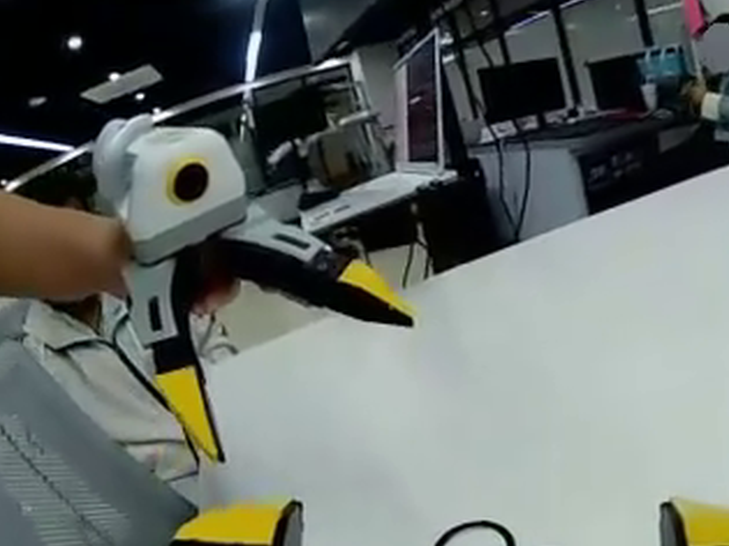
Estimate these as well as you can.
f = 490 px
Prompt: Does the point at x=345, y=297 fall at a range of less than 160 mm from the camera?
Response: No

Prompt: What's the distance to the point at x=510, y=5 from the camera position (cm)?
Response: 367.6 cm

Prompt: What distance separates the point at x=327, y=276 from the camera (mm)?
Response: 278 mm

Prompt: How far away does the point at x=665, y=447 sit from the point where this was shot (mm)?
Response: 240 mm

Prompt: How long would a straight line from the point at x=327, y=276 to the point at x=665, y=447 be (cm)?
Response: 22.6 cm

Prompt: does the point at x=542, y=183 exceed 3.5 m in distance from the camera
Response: No

